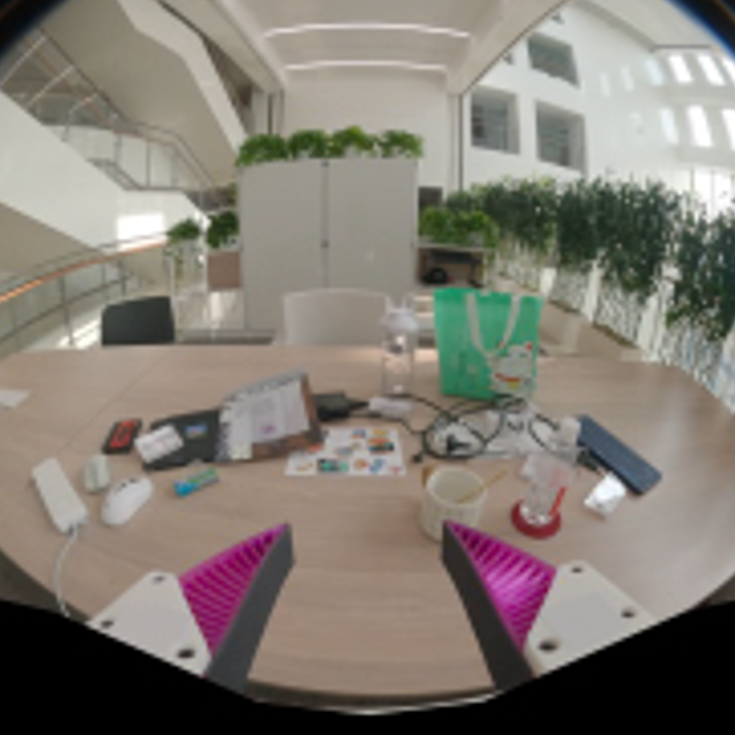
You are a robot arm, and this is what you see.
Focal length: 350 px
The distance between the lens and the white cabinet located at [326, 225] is 2.8 m.
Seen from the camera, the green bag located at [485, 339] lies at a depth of 0.8 m.
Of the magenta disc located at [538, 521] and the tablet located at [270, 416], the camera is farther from the tablet.
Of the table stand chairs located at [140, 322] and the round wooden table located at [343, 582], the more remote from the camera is the table stand chairs.
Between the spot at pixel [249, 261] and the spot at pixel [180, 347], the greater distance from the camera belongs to the spot at pixel [249, 261].
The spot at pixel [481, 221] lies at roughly 2.9 m from the camera.
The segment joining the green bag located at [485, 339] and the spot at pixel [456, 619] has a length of 0.6 m.
